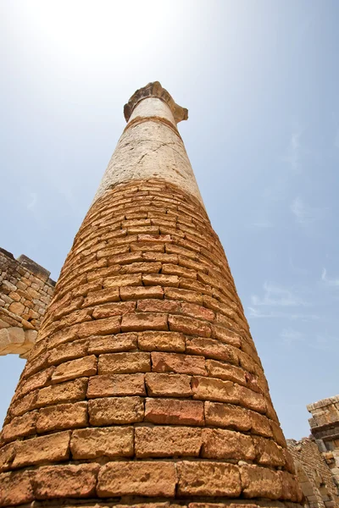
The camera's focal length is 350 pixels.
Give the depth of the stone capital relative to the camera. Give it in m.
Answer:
4.41
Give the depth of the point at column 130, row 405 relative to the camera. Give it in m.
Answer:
1.18
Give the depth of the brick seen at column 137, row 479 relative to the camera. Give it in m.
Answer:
1.07
